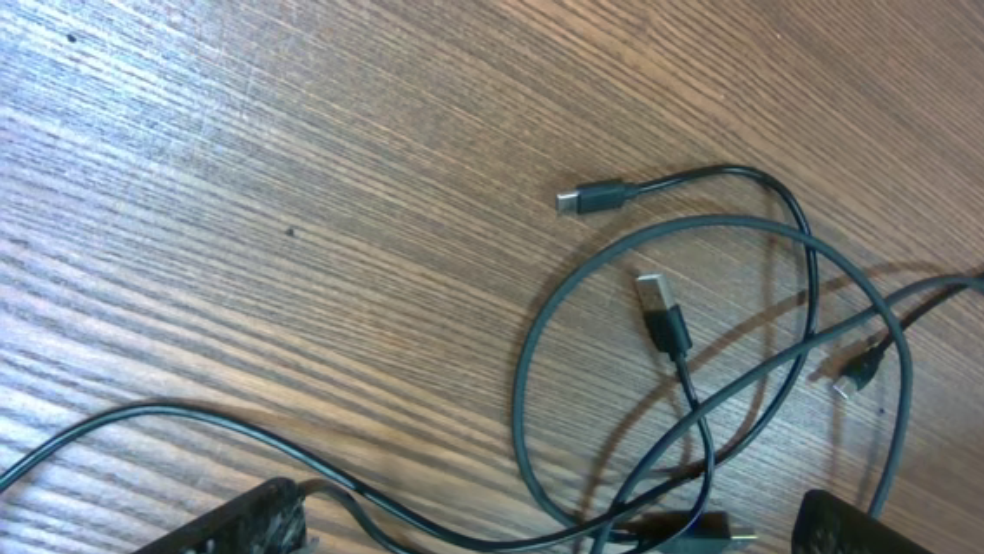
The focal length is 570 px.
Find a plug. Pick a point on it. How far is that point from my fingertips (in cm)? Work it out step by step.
Where the fingertips would meet: at (550, 513), depth ≈ 9.5 cm
Plug: at (596, 197), depth ≈ 18.8 cm
Forward = object depth − fingertip depth = 18.8 − 9.5 = 9.3 cm
Right of the fingertips ≈ 1.4 cm
Down from the fingertips ≈ -7.3 cm
Straight-line distance = √(forward² + right² + down²) = √(9.3² + 1.4² + (-7.3)²) = 11.9 cm
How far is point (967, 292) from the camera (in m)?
0.256
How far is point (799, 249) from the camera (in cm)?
22.2
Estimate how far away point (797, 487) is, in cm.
23.9
